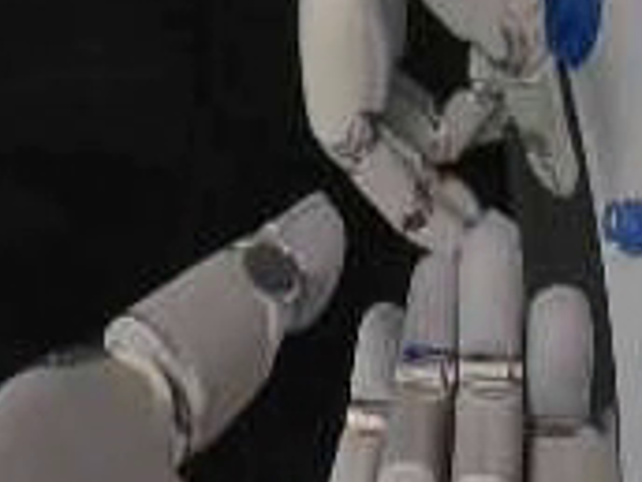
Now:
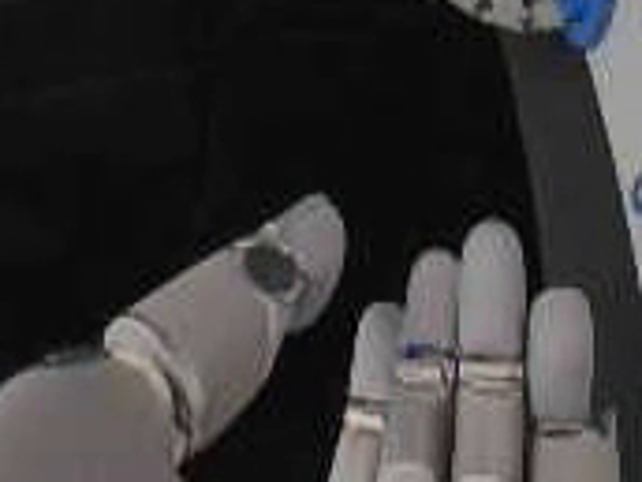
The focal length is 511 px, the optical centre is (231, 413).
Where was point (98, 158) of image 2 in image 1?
[92, 148]
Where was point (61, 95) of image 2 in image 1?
[57, 82]
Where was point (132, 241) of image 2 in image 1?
[122, 231]
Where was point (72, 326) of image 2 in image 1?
[71, 322]
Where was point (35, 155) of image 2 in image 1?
[29, 141]
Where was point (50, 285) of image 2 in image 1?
[40, 272]
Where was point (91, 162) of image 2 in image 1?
[84, 151]
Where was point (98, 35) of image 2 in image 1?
[96, 24]
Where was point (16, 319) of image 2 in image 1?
[6, 304]
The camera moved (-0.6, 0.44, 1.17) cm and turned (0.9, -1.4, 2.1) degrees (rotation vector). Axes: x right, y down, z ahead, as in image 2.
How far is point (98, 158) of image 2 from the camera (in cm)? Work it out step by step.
Match in image 1: (92, 148)
Lens distortion: too large to triangulate
Depth ≈ 89.8 cm
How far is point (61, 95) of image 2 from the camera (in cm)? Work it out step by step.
Match in image 1: (57, 82)
Lens distortion: too large to triangulate
Depth ≈ 96.3 cm
